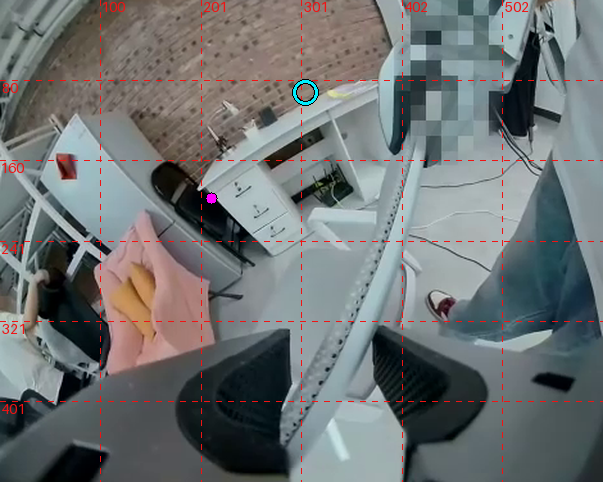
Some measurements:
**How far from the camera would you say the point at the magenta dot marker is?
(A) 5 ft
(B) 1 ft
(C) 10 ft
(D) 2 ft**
A

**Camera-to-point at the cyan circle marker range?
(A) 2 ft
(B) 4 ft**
B

